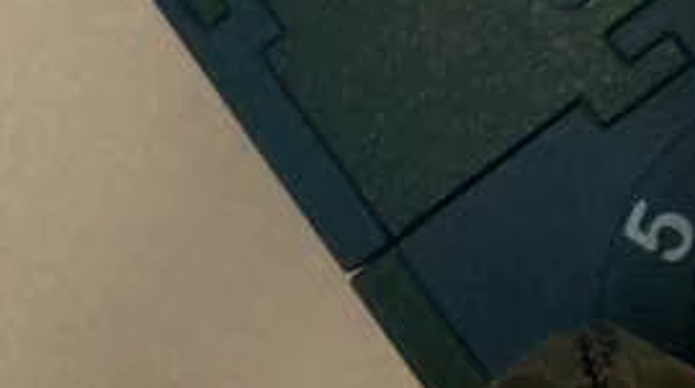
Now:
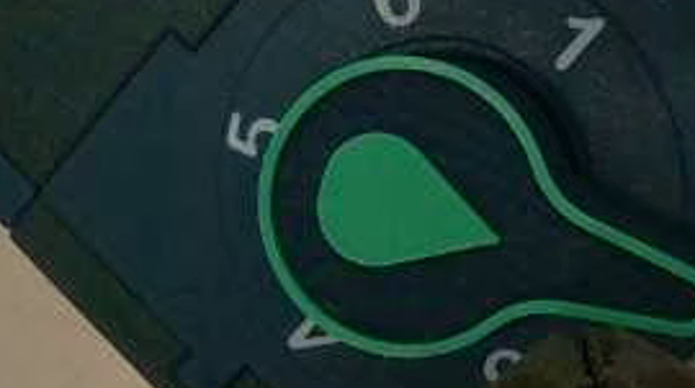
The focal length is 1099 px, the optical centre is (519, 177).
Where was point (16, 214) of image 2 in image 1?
[361, 260]
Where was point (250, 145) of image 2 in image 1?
[652, 239]
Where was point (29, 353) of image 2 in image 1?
[222, 359]
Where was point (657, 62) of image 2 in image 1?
out of view
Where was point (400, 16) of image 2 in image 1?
out of view
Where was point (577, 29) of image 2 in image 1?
out of view
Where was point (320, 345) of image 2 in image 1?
out of view
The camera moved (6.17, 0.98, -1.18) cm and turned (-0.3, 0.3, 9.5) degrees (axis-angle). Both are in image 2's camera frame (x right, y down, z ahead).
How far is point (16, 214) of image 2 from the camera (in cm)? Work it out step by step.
Same point in image 1: (361, 260)
Lens distortion: small
Corrected for the turn = (361, 260) rotated by (0.3, -0.3, -9.5) degrees = (371, 280)
Disparity in x = 371 - 16 = 355 px
Pixels from centre = 371 - 519 = -148 px
Depth = (focal length · move right - pixels from centre · move ahead) / disparity = (1099 · 6.17 - (-148) · (-1.18)) / 355 = (6780.83 - 174.64) / 355 = 6606.19 / 355 = 18.6 cm
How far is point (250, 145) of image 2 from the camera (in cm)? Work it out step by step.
Same point in image 1: (652, 239)
Lens distortion: small
Corrected for the turn = (652, 239) rotated by (0.3, -0.3, -9.5) degrees = (654, 211)
Disparity in x = 654 - 250 = 404 px
Pixels from centre = 654 - 519 = 135 px
Depth = (focal length · move right - pixels from centre · move ahead) / disparity = (1099 · 6.17 - 135 · (-1.18)) / 404 = (6780.83 - (-159.3)) / 404 = 6940.13 / 404 = 17.2 cm
